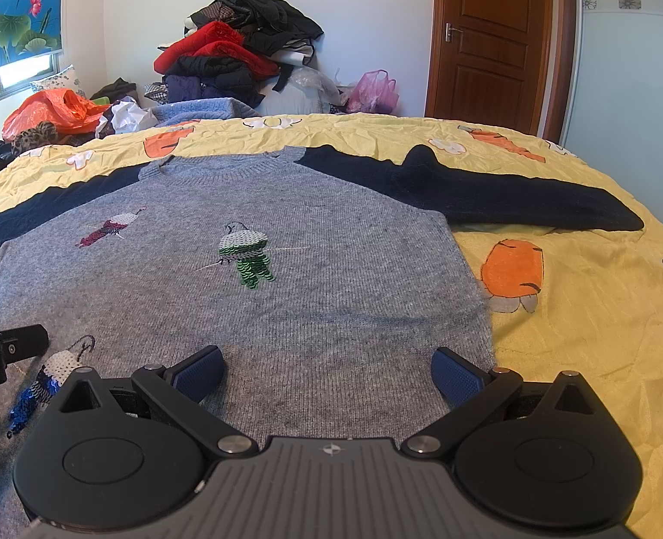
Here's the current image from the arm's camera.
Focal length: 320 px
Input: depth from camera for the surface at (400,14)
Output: ~161.6 cm
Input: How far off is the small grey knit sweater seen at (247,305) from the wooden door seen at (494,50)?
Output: ~242.6 cm
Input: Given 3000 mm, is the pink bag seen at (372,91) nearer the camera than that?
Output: Yes
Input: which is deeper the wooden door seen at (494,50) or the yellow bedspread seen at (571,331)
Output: The wooden door
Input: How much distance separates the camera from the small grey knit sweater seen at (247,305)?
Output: ~17.0 cm
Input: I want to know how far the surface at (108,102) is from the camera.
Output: ~167.9 cm
